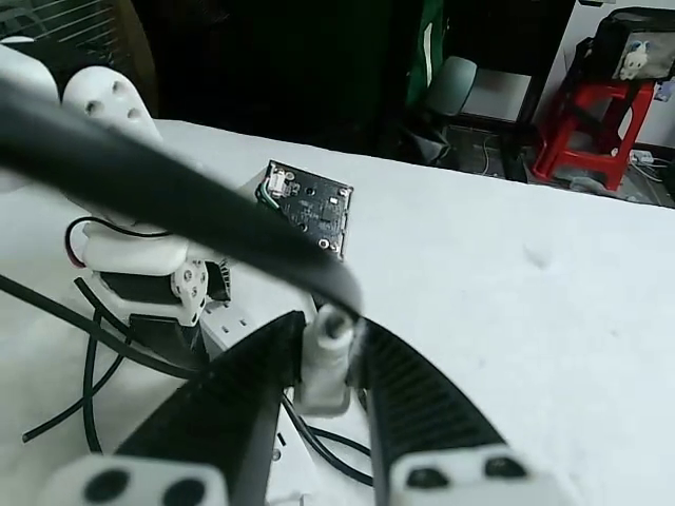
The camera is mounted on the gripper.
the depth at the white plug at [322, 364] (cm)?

~12.1 cm

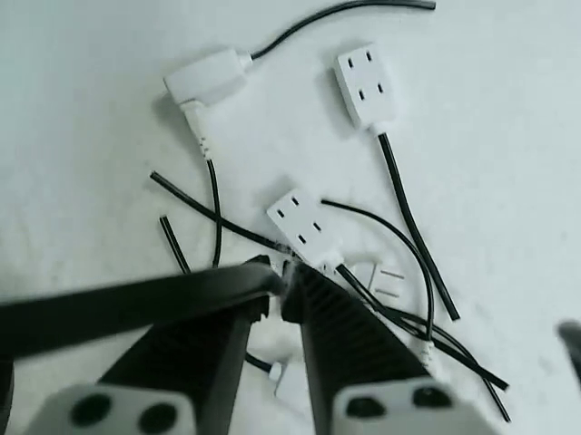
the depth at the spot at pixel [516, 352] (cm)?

~26.1 cm

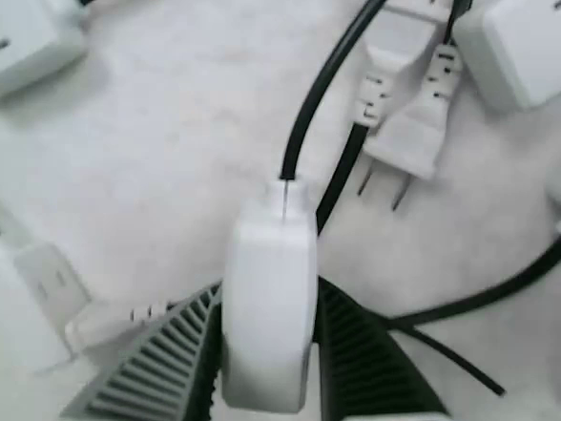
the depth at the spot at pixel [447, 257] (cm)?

~15.8 cm

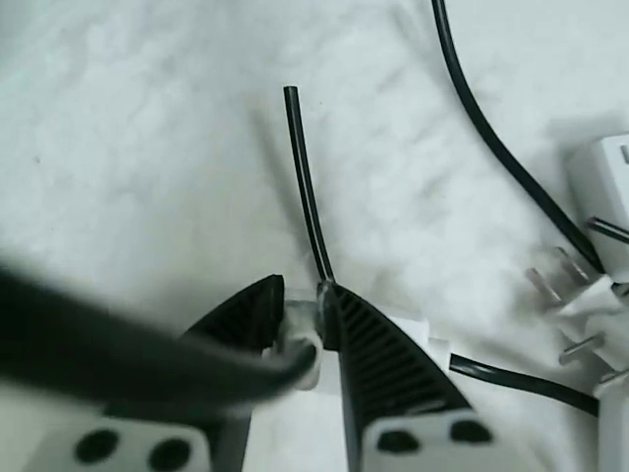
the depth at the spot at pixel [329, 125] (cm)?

~17.4 cm

